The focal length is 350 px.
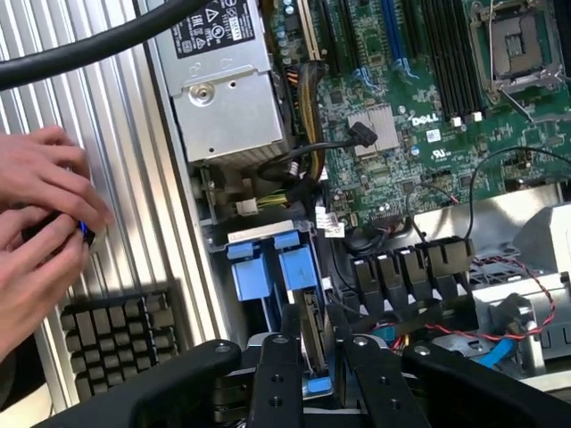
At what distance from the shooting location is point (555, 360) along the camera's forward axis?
10.82 inches

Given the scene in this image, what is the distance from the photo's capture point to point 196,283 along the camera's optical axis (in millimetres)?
400

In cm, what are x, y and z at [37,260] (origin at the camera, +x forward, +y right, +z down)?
(31.0, -22.1, 3.8)

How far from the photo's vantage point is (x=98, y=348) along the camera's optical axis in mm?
380

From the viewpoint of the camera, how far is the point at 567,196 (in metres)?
0.37

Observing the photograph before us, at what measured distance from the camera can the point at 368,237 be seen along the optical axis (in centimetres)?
36.9

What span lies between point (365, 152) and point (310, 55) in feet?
0.36

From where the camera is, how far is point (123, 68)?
0.39 m

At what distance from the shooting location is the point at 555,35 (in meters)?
0.35

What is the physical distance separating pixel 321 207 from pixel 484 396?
23.8 cm

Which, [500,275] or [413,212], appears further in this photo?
[413,212]

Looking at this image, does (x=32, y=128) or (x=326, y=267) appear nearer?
(x=326, y=267)

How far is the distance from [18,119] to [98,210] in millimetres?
153

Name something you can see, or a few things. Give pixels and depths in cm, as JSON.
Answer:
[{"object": "disk", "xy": [313, 342], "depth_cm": 24.4}, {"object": "black heatsink", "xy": [116, 342], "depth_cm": 37.5}]

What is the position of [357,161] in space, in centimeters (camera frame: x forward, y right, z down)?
(36.5, 7.5, -5.8)

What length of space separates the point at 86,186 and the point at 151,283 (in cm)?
12.9

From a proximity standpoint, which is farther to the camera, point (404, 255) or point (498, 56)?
point (498, 56)

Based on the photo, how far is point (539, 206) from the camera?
0.37 m
